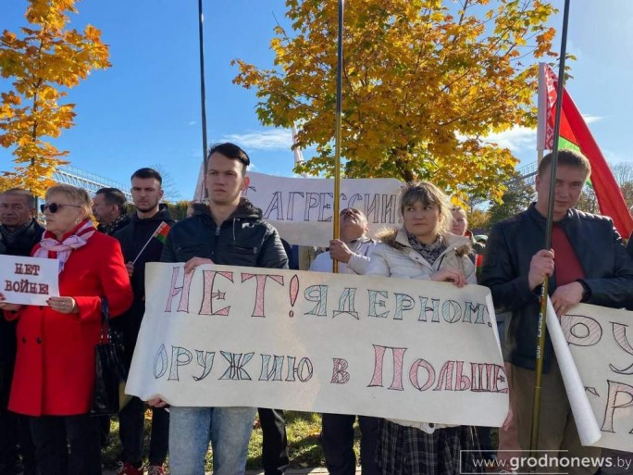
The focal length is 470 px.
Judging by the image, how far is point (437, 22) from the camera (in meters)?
6.52

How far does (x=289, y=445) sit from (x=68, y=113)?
4338mm

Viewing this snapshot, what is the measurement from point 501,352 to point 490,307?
8.8 inches

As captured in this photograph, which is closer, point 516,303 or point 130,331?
point 516,303

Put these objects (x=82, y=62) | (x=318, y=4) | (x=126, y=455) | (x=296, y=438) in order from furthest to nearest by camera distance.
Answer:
(x=318, y=4) > (x=82, y=62) > (x=296, y=438) > (x=126, y=455)

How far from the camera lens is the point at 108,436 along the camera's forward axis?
4023 millimetres

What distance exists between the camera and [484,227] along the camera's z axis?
4038 cm

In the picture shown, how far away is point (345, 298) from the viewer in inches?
93.6

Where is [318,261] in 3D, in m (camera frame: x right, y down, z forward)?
(0.02, 0.19, 3.73)

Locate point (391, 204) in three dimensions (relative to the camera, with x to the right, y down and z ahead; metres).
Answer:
(0.71, -0.31, 4.39)

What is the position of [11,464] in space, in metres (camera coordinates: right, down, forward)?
(-2.20, 1.64, 3.38)

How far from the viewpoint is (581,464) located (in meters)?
2.40

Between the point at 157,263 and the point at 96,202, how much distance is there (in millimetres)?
2350

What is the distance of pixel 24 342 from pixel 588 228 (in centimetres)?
323

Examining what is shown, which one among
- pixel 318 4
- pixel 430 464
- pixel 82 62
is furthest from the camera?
pixel 318 4

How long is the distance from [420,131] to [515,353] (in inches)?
161

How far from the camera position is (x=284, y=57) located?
21.9 ft

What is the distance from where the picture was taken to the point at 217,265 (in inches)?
92.7

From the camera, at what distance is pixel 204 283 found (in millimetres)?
2340

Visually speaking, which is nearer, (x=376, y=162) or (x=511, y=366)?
(x=511, y=366)

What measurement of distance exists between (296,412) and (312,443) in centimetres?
67

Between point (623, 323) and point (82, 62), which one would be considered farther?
point (82, 62)

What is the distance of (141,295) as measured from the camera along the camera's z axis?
346 centimetres
